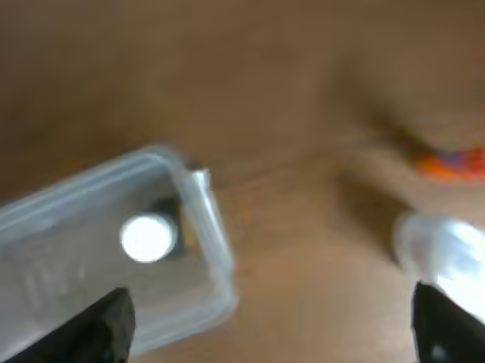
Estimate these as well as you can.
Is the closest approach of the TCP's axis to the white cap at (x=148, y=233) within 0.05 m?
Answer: no
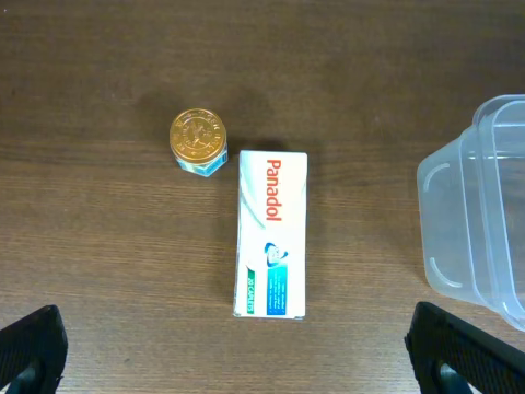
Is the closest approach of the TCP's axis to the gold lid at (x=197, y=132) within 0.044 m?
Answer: yes
